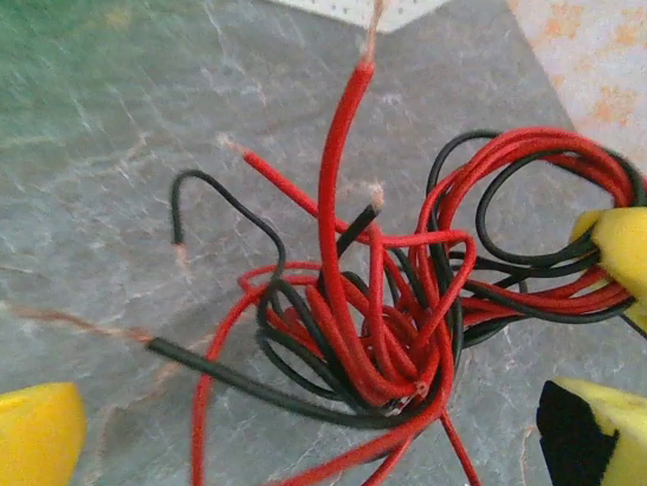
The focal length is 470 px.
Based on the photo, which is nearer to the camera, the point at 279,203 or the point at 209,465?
the point at 209,465

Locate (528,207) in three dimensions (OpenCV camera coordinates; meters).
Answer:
(0.184, -0.032, 0.427)

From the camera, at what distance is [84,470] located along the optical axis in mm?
153

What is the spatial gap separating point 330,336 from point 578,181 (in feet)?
1.652

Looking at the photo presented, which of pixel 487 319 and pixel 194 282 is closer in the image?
pixel 487 319

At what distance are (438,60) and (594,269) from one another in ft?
1.115

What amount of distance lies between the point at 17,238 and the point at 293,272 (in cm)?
12.3

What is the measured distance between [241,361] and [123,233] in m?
0.075

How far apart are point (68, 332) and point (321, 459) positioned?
119 millimetres

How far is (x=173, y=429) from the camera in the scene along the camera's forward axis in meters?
0.175

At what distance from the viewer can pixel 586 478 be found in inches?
3.22

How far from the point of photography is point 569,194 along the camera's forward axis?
494 millimetres

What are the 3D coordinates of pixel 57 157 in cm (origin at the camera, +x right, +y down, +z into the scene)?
(-11.1, -3.6, 18.8)

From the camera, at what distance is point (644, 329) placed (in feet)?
0.547

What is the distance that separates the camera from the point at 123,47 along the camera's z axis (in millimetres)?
229

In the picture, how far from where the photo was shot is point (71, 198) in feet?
0.607

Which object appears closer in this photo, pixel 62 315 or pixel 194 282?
pixel 62 315

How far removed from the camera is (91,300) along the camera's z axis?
175 mm

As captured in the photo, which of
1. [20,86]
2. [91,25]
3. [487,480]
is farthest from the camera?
[487,480]

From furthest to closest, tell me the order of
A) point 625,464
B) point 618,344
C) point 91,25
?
point 618,344
point 91,25
point 625,464

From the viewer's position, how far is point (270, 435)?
19.8 cm

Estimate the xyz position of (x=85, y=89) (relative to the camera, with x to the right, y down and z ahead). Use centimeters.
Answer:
(-11.0, -7.1, 20.8)

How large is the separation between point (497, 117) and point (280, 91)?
0.877 ft
